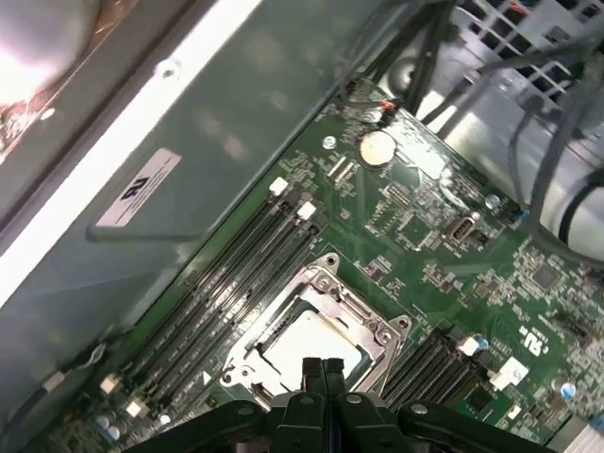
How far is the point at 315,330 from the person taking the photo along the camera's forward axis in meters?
0.212

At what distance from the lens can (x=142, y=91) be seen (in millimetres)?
74

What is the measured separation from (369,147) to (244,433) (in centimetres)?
16.4

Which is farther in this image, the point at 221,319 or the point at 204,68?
the point at 221,319

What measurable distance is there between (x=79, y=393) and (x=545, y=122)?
0.332 metres

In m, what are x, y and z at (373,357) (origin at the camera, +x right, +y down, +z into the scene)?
(0.042, 0.072, 0.212)

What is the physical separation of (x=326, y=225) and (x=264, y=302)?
5.8 cm

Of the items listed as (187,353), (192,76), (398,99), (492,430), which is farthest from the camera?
(187,353)

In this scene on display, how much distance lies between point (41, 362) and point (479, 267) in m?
0.225

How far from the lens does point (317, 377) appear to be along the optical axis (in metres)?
0.138

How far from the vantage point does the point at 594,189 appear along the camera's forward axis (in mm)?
219

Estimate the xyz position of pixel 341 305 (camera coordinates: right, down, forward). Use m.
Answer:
(0.024, 0.043, 0.215)

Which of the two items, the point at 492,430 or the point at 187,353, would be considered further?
the point at 187,353

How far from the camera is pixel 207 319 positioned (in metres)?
0.222

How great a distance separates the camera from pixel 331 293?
0.717ft

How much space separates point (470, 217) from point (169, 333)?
186mm

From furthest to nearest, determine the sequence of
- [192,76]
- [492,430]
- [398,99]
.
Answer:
[398,99]
[492,430]
[192,76]

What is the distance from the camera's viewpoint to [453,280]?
21.8 centimetres

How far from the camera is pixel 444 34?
22.5 cm

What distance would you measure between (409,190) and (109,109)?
177 millimetres

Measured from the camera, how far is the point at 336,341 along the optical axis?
0.212 metres

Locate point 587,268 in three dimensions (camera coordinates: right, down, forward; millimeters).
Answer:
(166, 22, 214)

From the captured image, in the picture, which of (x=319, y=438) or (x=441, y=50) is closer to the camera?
(x=319, y=438)
